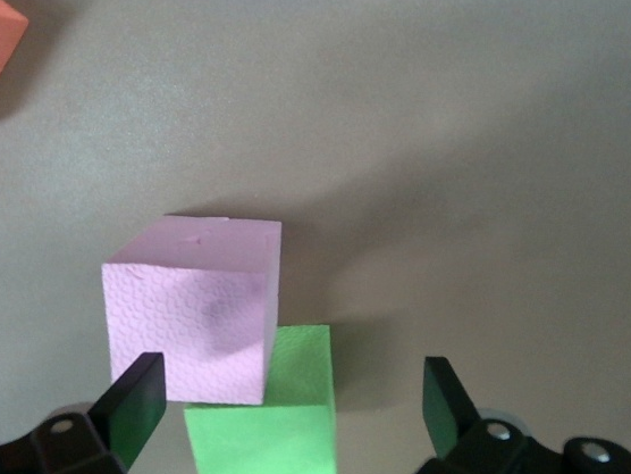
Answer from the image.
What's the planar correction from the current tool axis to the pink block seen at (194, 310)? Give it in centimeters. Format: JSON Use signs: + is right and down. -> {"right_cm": -3.8, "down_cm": -2.5}
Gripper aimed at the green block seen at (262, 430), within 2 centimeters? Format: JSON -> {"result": false}
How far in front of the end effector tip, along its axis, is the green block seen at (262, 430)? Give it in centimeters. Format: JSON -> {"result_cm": 1.8}
